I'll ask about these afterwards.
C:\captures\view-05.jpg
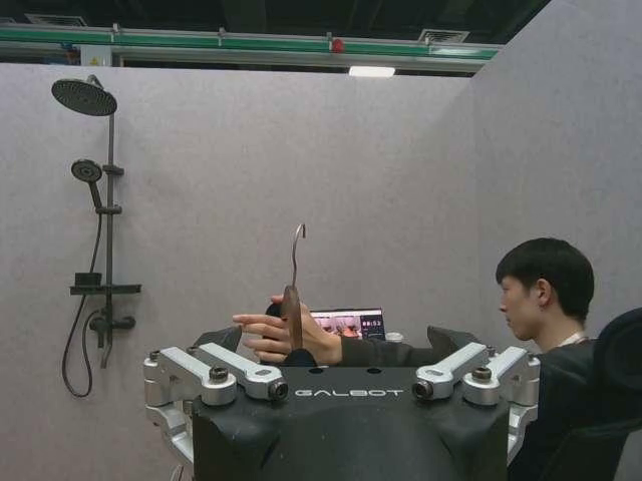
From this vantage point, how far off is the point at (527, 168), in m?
It's about 1.61 meters away.
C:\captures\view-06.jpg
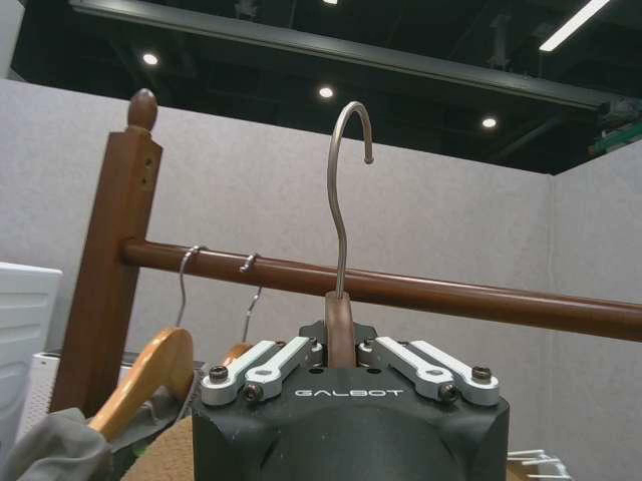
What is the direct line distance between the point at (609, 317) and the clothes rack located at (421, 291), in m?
Best guess: 0.12 meters.
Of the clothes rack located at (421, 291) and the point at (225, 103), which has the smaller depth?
The clothes rack located at (421, 291), I think.
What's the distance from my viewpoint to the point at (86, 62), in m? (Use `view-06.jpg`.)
It's about 4.67 meters away.
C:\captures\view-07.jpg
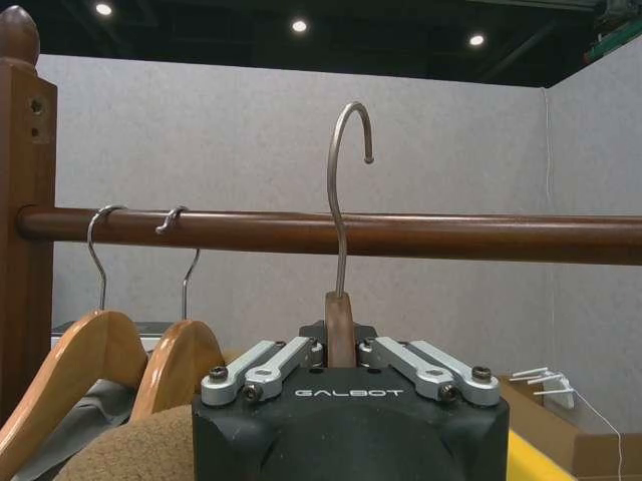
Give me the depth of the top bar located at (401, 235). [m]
0.21 meters, roughly.
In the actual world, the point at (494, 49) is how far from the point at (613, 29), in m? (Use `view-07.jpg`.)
Around 1.41 meters.
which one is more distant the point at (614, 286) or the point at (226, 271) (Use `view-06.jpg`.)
The point at (614, 286) is farther.
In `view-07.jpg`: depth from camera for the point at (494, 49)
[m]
Maybe 4.81 meters.
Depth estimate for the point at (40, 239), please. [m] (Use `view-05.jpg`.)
It's 1.79 meters away.
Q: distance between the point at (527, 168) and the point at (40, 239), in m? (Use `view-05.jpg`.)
It comes to 2.17 meters.
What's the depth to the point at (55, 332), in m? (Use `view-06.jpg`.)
Approximately 1.69 meters.
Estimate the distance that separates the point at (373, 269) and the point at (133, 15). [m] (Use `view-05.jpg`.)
Straight line: 4.19 meters.
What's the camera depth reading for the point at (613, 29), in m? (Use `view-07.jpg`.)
The point at (613, 29) sits about 3.57 meters away.
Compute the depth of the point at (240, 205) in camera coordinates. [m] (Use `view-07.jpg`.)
Maybe 1.78 meters.
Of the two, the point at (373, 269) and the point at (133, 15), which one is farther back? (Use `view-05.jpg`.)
the point at (133, 15)
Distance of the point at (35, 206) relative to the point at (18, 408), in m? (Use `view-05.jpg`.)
It comes to 0.91 meters.
